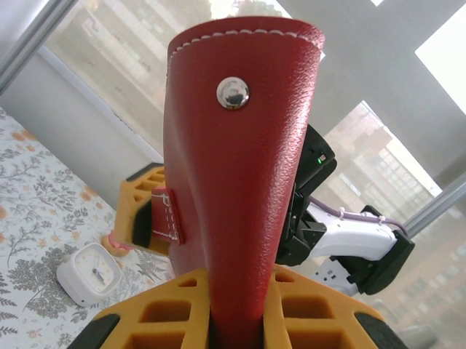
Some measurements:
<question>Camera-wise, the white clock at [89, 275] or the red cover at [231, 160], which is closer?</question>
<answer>The red cover</answer>
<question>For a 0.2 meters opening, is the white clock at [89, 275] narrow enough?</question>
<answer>Yes</answer>
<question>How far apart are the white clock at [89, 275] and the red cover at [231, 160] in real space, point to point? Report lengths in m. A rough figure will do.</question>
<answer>Approximately 0.50 meters</answer>
